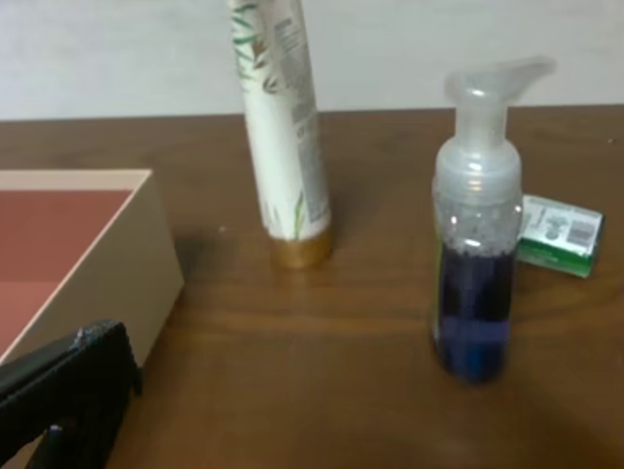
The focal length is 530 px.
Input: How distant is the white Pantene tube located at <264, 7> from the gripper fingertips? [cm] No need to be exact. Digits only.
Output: 24
